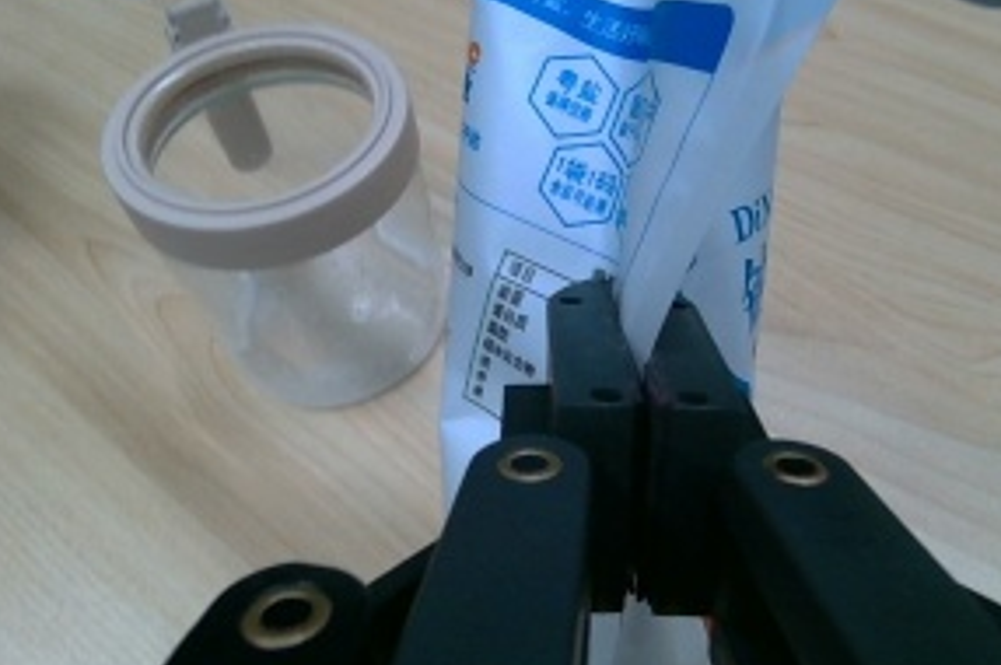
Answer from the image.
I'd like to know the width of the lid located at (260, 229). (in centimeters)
7.5
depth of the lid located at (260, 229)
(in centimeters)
17.7
